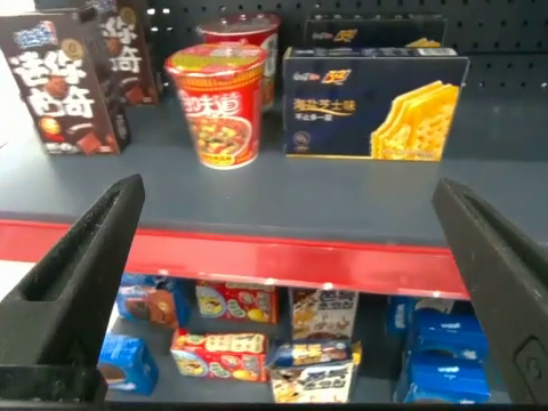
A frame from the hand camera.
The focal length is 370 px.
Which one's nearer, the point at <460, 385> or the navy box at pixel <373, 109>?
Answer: Looks like the navy box at pixel <373, 109>.
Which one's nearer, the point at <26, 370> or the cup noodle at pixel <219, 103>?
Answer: Looks like the point at <26, 370>.
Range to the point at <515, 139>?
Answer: It's about 15.6 inches away.
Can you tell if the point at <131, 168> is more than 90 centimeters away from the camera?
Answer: No
